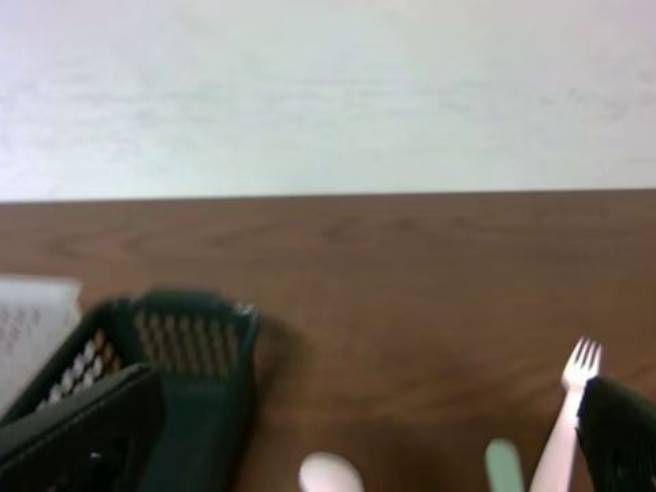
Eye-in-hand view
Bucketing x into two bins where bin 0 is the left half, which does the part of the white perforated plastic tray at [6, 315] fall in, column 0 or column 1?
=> column 0
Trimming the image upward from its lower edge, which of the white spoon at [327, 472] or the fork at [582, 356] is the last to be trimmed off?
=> the fork
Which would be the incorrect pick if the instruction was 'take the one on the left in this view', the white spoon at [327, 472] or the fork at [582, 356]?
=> the fork
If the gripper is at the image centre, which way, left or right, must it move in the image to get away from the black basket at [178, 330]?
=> right
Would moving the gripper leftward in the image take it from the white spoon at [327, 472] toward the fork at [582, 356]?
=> no
